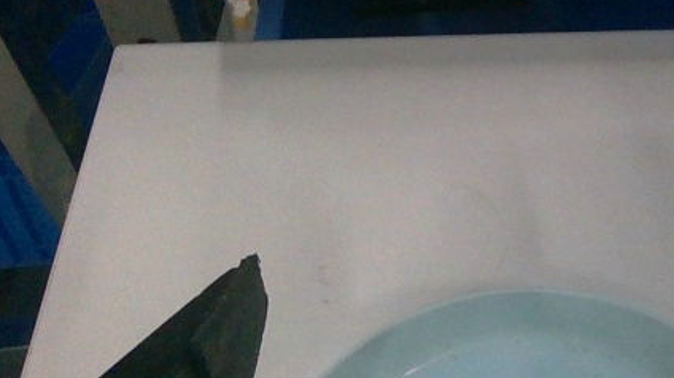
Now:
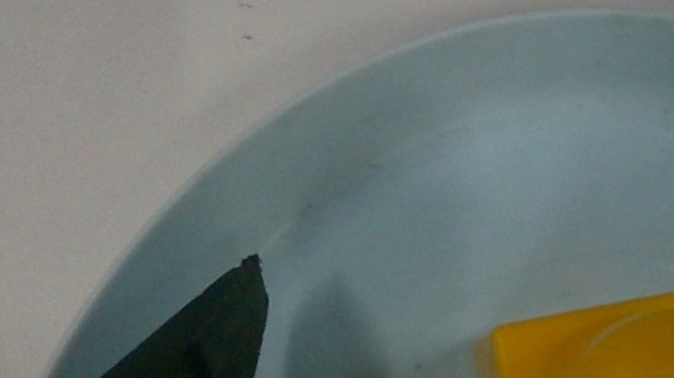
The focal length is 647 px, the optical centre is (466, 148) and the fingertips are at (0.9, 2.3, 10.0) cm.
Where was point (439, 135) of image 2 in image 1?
[438, 359]
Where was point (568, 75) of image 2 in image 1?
[513, 324]
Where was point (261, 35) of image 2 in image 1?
[334, 300]
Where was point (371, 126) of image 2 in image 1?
[401, 354]
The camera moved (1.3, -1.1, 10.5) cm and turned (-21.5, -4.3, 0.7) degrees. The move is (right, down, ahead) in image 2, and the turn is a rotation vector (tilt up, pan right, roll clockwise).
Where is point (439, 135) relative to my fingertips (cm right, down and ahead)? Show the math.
Same point in image 1: (438, 359)
Lens distortion: small
Without the rotation = (438, 359) rotated by (21.5, 4.3, -0.7) degrees = (488, 109)
Parallax in x = 488 − 439 = 49 px
Pixels from centre = 488 − 466 = 22 px
Depth = (focal length × move right − pixels from centre × move ahead) / parallax = (647 × 1.3 − 22 × 10.5) / 49 = (841.1 − 231) / 49 = 610.1 / 49 = 12.5 cm
Right of the camera = (x − centre x) × depth / focal length = (439 − 466) × 12.5 / 647 = -0.5 cm
Down from the camera = (y − centre y) × depth / focal length = (135 − 148) × 12.5 / 647 = -0.3 cm
From the fingertips = (right, down, depth) − fingertips = (-0.5, -0.3, 12.5) − (0.9, 2.3, 10.0) = (-1.4, -2.6, 2.5) cm
If I closed now, would that point be between the fingertips? no
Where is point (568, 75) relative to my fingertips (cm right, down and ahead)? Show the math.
Same point in image 1: (513, 324)
Lens distortion: small
Without the rotation = (513, 324) rotated by (21.5, 4.3, -0.7) degrees = (561, 76)
Parallax in x = 561 − 568 = -7 px, too small to triangulate
Estimated depth ≈ 12.1 cm
Right of the camera = (x − centre x) × depth / focal length = (568 − 466) × 12.1 / 647 = 1.9 cm
Down from the camera = (y − centre y) × depth / focal length = (75 − 148) × 12.1 / 647 = -1.4 cm
From the fingertips = (right, down, depth) − fingertips = (1.9, -1.4, 12.1) − (0.9, 2.3, 10.0) = (1.0, -3.7, 2.1) cm
If I closed now, would that point be between the fingertips? no
